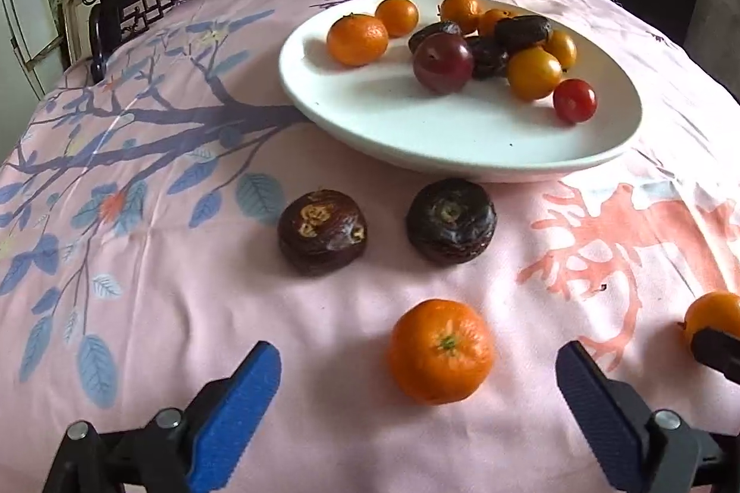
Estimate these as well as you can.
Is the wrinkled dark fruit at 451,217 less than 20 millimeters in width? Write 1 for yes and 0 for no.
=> 0
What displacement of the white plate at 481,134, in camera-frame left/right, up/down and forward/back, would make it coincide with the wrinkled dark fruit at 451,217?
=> 23 millimeters left, 53 millimeters down, 50 millimeters back
